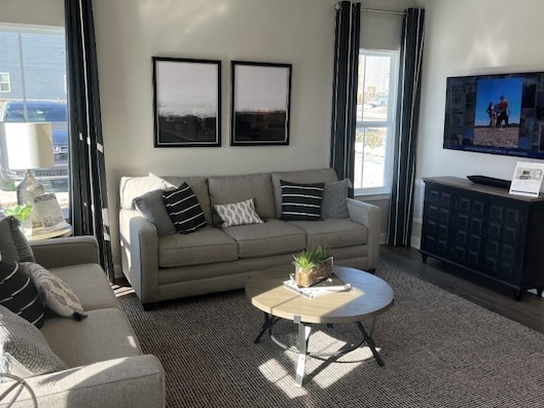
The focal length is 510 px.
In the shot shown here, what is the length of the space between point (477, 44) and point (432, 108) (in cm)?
79

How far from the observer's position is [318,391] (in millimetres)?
2775

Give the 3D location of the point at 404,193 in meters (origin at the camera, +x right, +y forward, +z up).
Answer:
(1.44, 5.55, 0.11)

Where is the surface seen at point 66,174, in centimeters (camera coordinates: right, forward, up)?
(-172, 426, 25)

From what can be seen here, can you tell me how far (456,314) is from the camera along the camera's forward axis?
12.6 feet

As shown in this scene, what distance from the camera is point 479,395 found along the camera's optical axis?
2.78m

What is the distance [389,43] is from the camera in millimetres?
5386

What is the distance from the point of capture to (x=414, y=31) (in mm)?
5305

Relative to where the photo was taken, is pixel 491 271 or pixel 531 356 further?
pixel 491 271

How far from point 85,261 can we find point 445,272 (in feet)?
10.6

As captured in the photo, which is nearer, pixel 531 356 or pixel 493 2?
pixel 531 356

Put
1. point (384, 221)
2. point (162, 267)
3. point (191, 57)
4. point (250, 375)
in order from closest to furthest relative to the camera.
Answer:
point (250, 375), point (162, 267), point (191, 57), point (384, 221)

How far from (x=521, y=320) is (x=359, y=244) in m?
1.41

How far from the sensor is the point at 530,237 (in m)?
4.08

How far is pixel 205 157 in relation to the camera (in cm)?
476

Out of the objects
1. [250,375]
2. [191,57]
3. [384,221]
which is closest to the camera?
[250,375]

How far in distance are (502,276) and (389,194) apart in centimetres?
176

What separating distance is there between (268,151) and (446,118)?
5.85 feet

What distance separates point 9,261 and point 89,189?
1866 millimetres

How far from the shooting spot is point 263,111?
4.92m

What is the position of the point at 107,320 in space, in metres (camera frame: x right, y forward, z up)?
(-0.80, 2.50, -0.57)

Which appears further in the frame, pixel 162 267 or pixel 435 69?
pixel 435 69

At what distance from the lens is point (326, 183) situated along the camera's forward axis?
491cm
